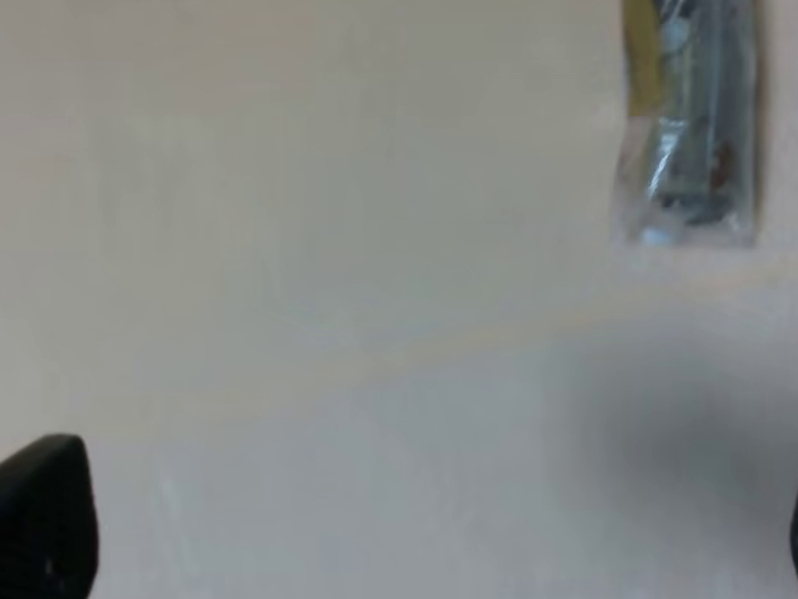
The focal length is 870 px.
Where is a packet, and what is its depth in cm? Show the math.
Position in the image: (687, 92)
Edge pixels: (627, 88), (755, 90)
Size in pixels = √((755 − 627)² + (90 − 88)²) = 128 px
Real size ≈ 3.7 cm
Distance = focal length × real size ÷ size in pixels = 870 × 3.7 ÷ 128 = 25.1 cm
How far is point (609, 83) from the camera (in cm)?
28.3
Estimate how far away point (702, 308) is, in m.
0.289
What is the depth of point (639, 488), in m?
0.294
